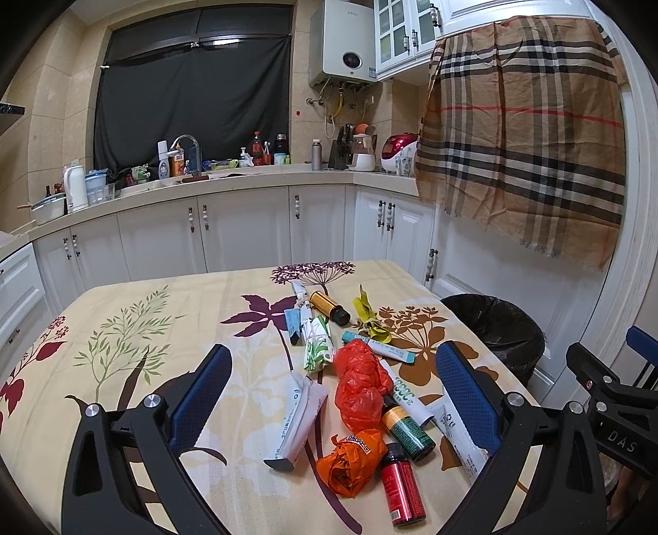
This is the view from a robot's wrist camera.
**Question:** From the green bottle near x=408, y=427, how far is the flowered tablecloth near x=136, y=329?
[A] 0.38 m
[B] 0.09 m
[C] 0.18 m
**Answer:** [A]

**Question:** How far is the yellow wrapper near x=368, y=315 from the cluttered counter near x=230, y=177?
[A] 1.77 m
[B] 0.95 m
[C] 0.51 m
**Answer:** [B]

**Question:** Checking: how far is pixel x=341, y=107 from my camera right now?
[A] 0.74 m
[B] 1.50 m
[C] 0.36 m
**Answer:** [B]

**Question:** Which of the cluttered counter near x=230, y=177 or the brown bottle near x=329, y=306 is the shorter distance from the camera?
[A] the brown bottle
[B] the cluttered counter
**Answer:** [A]

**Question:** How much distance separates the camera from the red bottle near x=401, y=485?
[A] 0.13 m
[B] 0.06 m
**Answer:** [A]

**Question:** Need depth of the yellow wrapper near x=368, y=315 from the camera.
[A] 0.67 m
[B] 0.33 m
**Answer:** [B]

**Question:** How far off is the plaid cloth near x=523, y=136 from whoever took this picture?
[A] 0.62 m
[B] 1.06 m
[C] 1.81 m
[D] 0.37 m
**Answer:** [D]

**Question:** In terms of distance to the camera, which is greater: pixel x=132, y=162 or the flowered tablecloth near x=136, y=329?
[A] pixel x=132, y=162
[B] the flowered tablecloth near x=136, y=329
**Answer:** [A]

